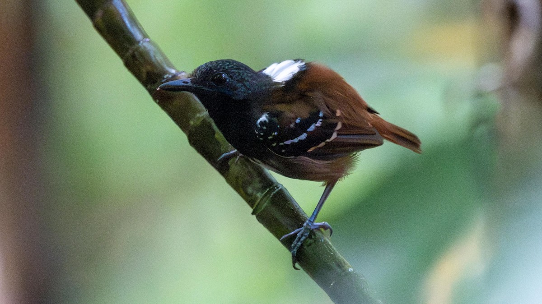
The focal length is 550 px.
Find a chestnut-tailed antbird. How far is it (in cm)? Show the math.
Location: (291, 122)
Edge pixels: (165, 83), (419, 152)
Size in pixels = √((419 - 165)² + (152 - 83)²) = 263 px
Real size ≈ 11.2 cm
Depth = focal length × real size / size in pixels = 550 × 11.2 / 263 = 23.4 cm
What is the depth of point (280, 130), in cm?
23.1
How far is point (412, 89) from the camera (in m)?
0.26
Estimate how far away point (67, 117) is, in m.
0.25
